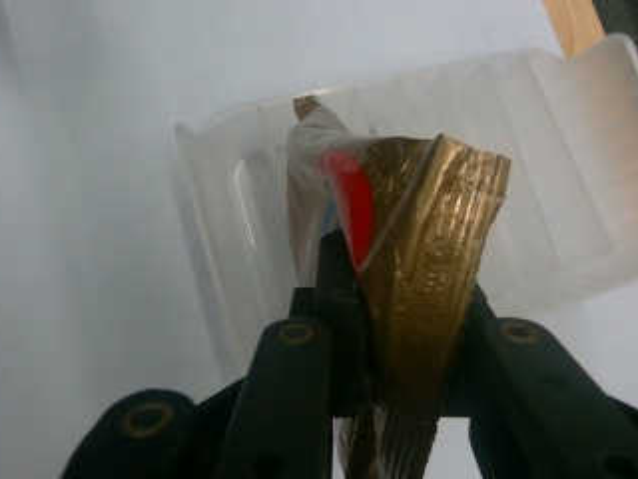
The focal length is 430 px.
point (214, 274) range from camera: 0.267 m.
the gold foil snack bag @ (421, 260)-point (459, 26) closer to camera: The gold foil snack bag @ (421, 260).
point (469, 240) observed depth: 0.075 m.
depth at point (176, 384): 0.257 m.
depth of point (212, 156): 0.280 m.
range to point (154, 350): 0.259 m.
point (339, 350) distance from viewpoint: 0.080 m.
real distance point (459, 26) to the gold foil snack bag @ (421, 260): 0.292 m.
